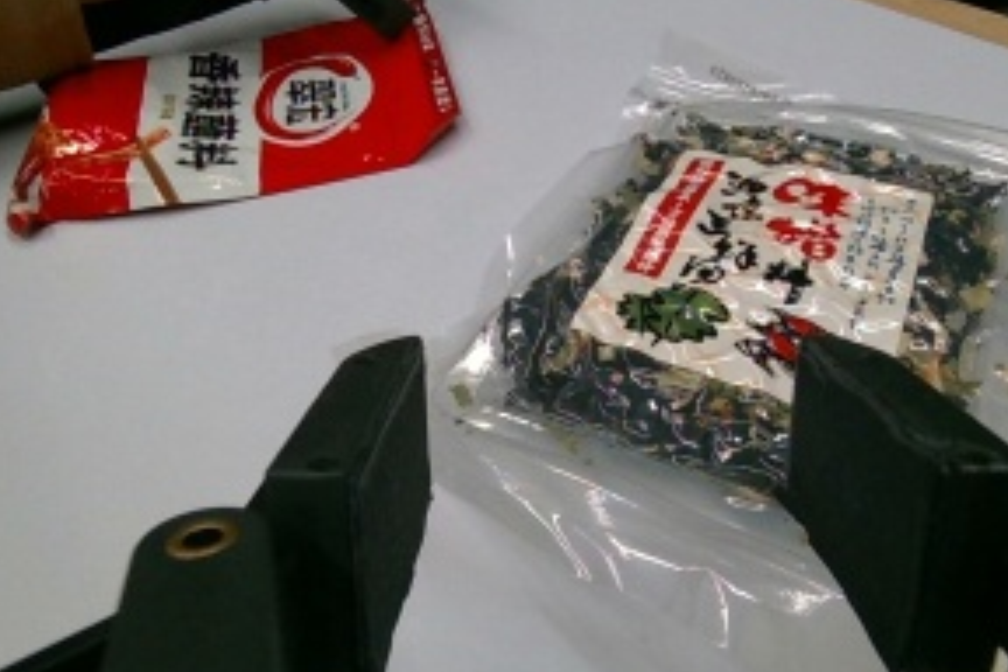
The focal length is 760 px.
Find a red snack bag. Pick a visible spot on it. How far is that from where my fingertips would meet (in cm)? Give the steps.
Where the fingertips would meet: pixel (605, 384), depth: about 11.2 cm
Red snack bag: pixel (306, 106), depth: about 40.1 cm
Forward = object depth - fingertip depth = 40.1 - 11.2 = 28.9 cm
Right of the fingertips: about -13.5 cm
Down from the fingertips: about -12.9 cm
Distance = sqrt(forward^2 + right^2 + down^2) = sqrt(28.9^2 + (-13.5)^2 + (-12.9)^2) = 34.4 cm
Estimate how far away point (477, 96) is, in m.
0.397
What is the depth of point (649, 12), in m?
0.448
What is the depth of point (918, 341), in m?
0.241
